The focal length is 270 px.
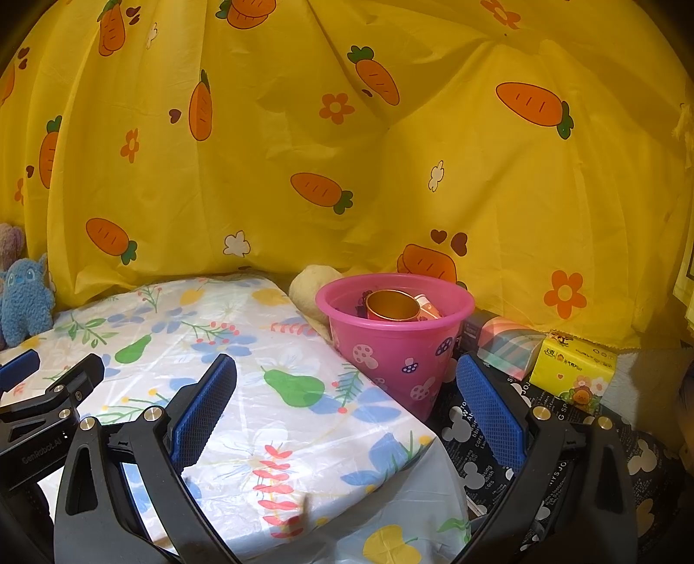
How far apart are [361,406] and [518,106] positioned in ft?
1.764

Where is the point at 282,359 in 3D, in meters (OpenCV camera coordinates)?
(-0.088, 0.107, 0.361)

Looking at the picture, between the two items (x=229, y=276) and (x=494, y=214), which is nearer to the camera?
(x=494, y=214)

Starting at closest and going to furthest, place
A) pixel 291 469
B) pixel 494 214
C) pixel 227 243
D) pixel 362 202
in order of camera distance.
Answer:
1. pixel 291 469
2. pixel 494 214
3. pixel 227 243
4. pixel 362 202

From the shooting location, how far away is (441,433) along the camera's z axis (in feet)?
1.488

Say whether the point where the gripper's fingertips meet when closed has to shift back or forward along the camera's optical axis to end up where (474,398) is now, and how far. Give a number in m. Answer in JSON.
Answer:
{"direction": "back", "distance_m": 0.040}

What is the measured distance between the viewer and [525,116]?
0.319 metres

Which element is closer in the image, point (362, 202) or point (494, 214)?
point (494, 214)

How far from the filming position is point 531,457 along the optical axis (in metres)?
0.047

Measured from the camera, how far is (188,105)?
0.372 meters

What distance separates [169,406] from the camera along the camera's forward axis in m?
0.069

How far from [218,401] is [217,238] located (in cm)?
51.0

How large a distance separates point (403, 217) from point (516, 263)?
0.300m

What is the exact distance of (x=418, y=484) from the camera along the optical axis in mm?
230

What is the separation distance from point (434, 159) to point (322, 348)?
45.6 centimetres

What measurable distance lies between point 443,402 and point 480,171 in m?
0.448

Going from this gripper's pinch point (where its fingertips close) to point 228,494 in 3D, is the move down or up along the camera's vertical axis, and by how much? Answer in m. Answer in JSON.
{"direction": "down", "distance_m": 0.145}

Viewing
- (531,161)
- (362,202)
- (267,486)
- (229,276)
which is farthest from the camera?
(362,202)

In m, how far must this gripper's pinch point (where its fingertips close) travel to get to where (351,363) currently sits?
0.246

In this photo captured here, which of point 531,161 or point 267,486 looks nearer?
point 267,486

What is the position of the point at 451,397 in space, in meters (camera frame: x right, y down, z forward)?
(0.200, 0.213, 0.445)

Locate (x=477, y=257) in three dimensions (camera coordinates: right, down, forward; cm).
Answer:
(27.2, -5.6, 50.2)

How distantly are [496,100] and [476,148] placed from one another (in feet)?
0.364

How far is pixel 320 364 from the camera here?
354 mm

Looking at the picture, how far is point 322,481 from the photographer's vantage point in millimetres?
189

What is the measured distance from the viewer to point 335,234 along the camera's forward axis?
719 mm

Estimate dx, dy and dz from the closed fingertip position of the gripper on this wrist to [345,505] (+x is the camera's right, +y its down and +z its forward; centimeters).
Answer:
(-0.1, 15.2, 4.2)
